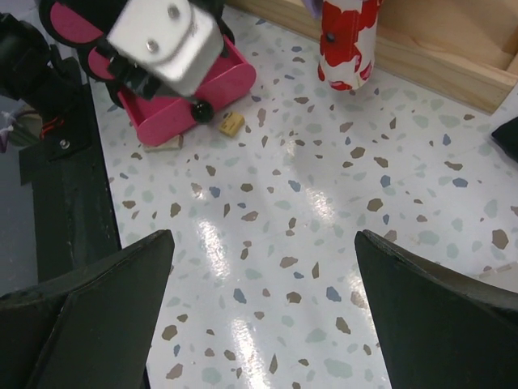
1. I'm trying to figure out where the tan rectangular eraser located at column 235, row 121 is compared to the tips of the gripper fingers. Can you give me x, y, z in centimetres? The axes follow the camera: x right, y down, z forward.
(-4.0, -12.4, 28.2)
